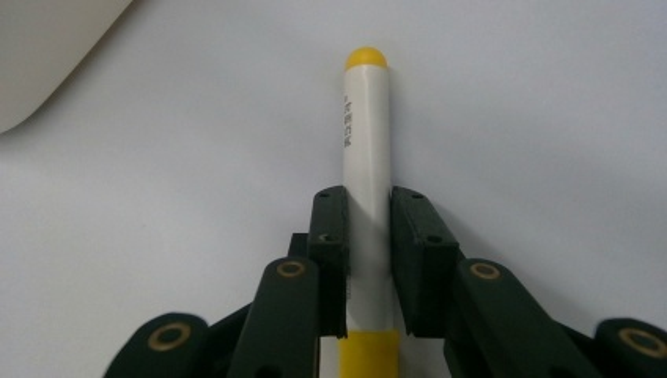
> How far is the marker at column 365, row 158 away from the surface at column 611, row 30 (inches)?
4.3
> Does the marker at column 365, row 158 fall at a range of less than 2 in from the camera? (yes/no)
No
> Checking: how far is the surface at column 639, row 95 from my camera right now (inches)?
4.6
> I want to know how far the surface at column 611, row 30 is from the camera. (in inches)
4.8
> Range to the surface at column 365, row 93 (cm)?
9.4
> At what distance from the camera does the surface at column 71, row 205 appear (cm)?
12.5
